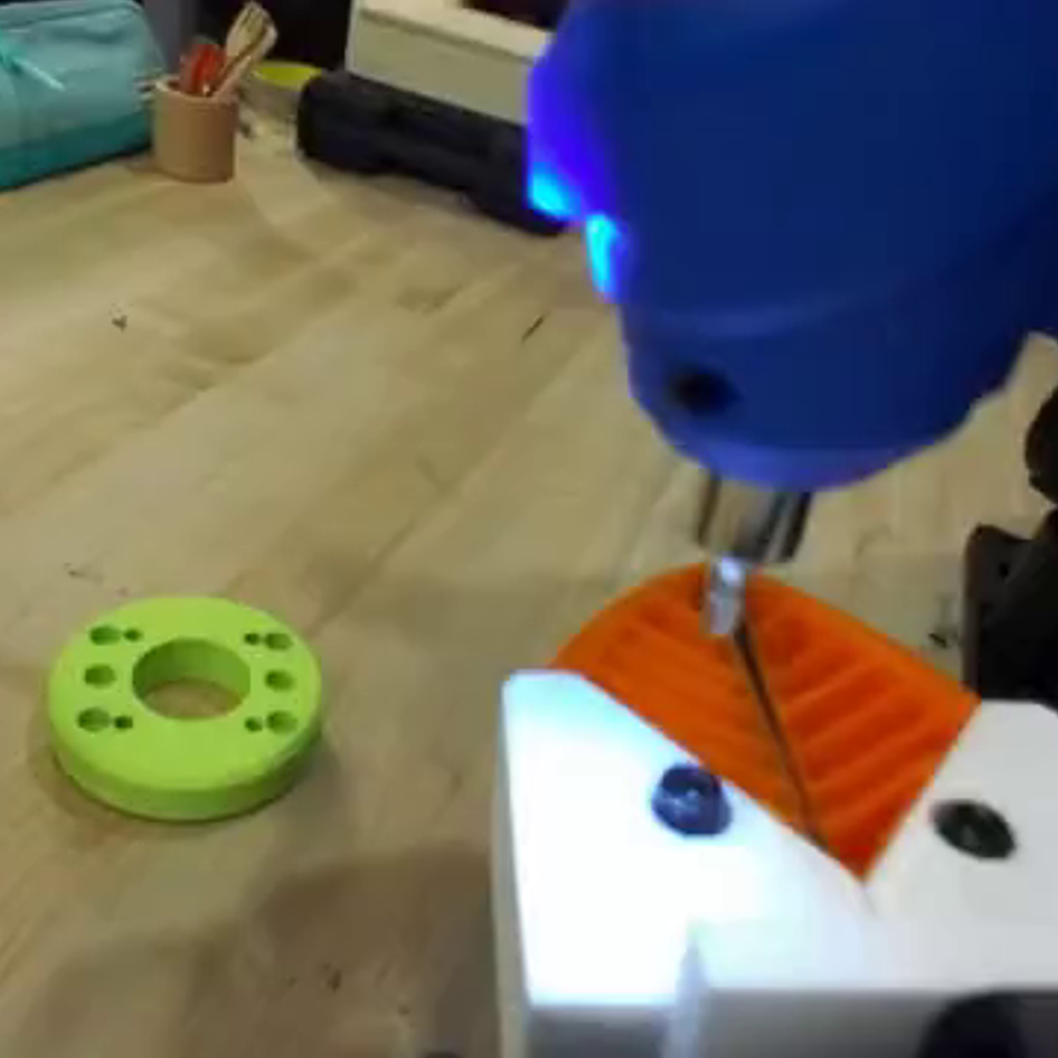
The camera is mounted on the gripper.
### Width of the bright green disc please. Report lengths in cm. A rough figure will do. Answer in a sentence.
My estimate is 8 cm.

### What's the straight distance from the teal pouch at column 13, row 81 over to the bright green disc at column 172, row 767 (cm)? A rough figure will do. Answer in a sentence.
My estimate is 53 cm.

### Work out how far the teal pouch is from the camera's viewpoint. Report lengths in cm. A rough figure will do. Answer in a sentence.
It's 67 cm away.

